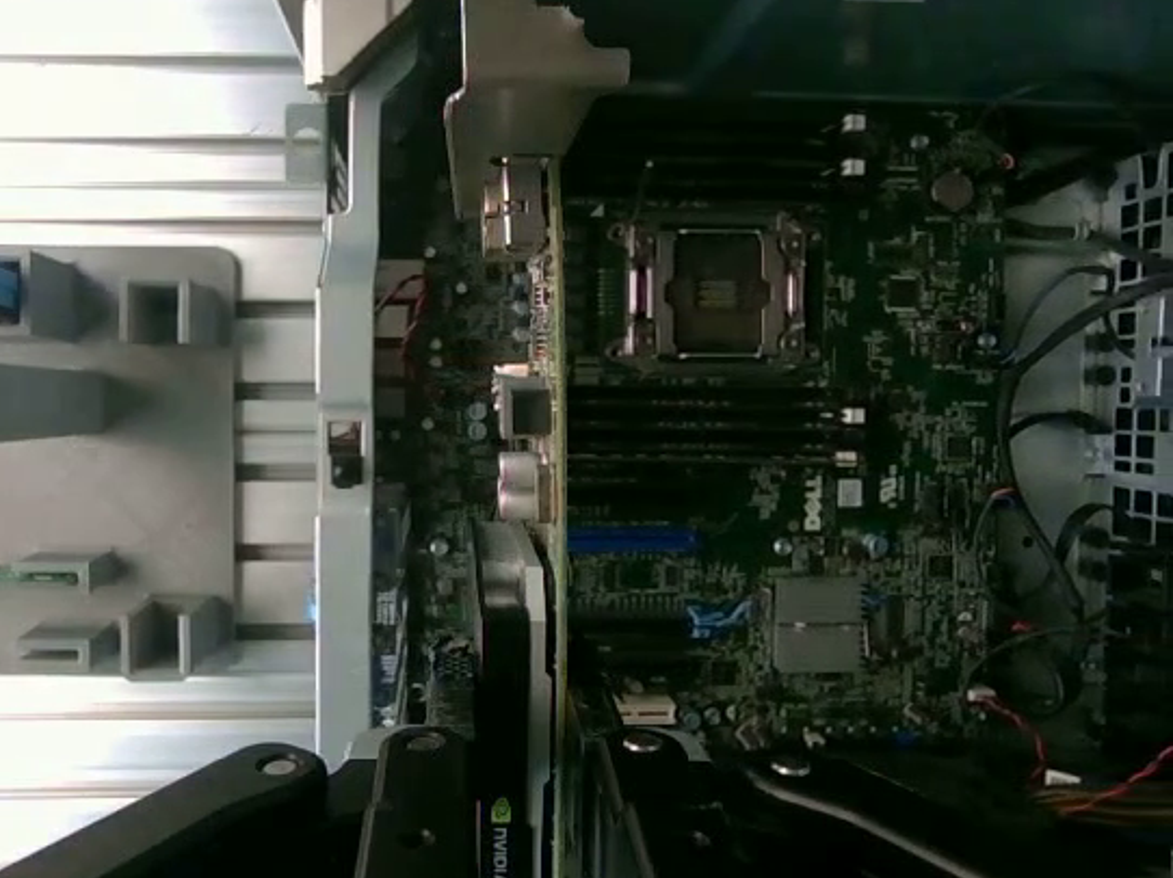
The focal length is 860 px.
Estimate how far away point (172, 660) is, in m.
0.39
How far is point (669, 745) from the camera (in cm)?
10.7
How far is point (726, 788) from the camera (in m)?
0.10
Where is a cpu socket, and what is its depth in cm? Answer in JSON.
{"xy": [719, 282], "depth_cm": 40.1}
